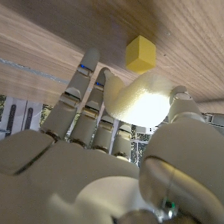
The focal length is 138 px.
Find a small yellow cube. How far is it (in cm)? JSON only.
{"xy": [141, 52], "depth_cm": 14.2}
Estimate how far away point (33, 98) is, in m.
0.42
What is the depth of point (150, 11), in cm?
11.9
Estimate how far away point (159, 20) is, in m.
0.13
